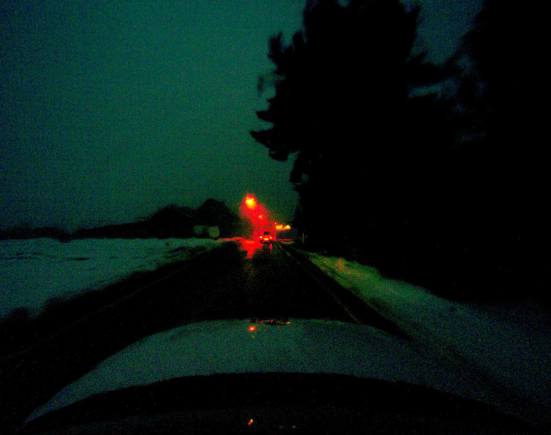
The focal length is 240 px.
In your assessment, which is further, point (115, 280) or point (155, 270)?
point (155, 270)

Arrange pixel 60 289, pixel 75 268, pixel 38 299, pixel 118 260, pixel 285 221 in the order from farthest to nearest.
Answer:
pixel 285 221
pixel 118 260
pixel 75 268
pixel 60 289
pixel 38 299

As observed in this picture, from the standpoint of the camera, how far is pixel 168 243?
36.7 ft

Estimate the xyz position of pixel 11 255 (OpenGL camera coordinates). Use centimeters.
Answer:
(-1823, -262, -1587)

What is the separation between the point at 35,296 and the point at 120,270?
3.44 meters

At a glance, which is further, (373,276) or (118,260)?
(118,260)

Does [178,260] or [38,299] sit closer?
[38,299]

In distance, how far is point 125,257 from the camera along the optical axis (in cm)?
1299

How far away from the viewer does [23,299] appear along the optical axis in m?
5.43

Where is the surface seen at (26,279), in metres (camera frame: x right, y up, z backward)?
(-7.89, -1.93, -7.28)

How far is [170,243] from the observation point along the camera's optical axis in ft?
36.7

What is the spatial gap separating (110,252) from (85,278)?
9902 mm

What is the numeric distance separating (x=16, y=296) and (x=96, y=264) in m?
4.87

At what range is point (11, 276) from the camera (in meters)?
7.70

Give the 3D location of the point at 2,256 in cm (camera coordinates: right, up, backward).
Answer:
(-1932, -272, -1626)

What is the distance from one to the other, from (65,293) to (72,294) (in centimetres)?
23

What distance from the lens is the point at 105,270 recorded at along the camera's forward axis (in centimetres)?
914

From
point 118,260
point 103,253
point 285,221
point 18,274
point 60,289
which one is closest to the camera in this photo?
point 60,289

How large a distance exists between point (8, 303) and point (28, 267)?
702cm

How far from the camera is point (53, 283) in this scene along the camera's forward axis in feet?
22.7

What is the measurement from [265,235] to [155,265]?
2187cm

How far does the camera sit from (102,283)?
6.25m

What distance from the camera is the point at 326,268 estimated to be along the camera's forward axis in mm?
8539
